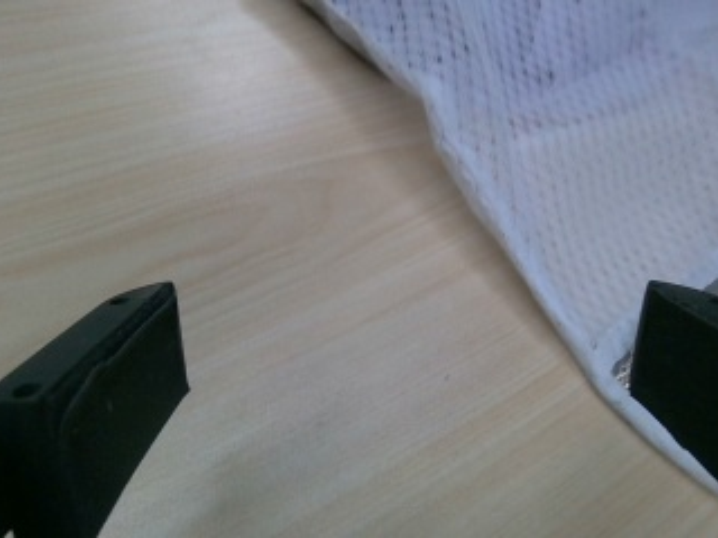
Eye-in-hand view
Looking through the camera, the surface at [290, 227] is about 7.3 inches away.
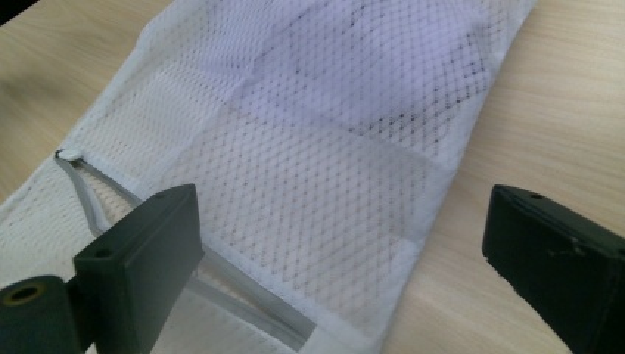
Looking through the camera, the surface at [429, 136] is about 7.1 inches away.
